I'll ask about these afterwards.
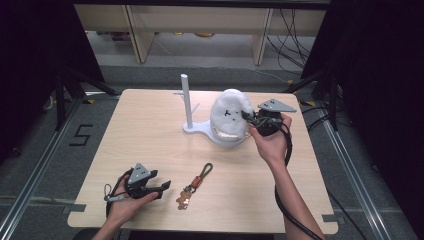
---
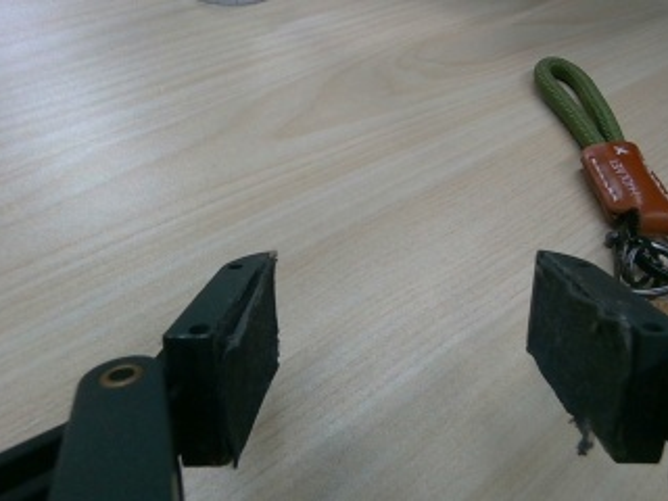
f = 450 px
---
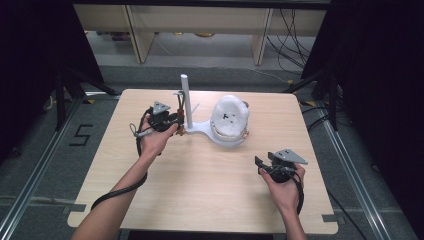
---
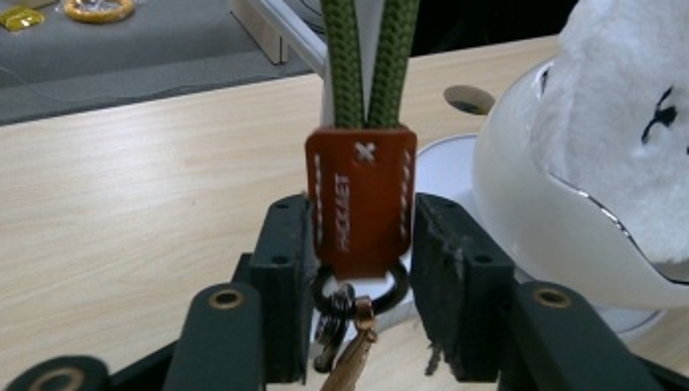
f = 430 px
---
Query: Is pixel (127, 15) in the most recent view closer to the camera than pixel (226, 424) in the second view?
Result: no
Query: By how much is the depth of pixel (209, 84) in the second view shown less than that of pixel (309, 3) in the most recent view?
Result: 70in
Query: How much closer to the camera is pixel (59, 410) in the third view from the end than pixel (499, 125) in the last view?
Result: 4in
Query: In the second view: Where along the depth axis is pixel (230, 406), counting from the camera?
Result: 3in
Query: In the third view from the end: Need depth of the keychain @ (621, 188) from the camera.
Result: 6in
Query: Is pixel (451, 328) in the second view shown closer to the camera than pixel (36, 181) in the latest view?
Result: yes
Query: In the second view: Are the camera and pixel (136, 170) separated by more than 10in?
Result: no
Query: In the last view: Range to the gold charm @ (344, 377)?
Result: 4in
